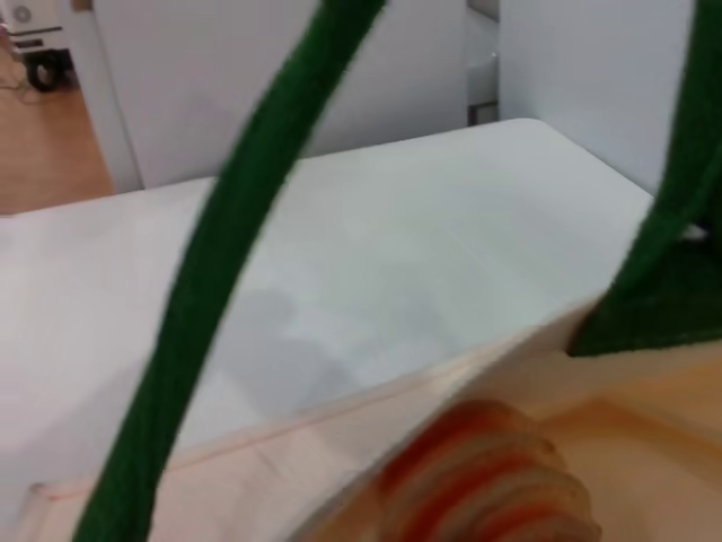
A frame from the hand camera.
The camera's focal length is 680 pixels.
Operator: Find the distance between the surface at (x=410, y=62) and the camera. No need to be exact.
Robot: 65cm.
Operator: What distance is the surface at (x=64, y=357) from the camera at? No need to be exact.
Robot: 42cm.
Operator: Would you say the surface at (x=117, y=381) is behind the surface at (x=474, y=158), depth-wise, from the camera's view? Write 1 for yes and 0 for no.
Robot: 0
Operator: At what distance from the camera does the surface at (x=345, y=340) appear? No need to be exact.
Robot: 43cm.
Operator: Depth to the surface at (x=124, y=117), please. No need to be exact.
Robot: 59cm.
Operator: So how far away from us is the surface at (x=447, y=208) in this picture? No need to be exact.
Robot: 56cm.
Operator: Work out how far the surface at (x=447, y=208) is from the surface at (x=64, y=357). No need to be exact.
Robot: 30cm.
